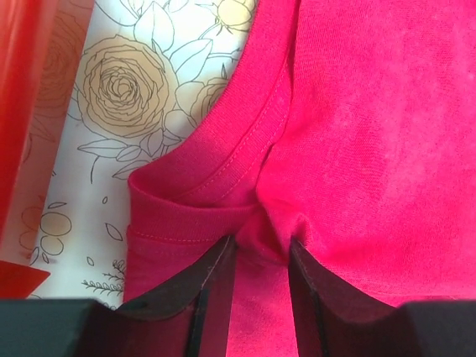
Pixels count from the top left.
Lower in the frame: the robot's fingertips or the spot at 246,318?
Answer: the spot at 246,318
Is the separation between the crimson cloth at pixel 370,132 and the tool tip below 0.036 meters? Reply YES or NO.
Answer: NO
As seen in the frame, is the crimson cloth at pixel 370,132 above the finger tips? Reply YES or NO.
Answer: YES
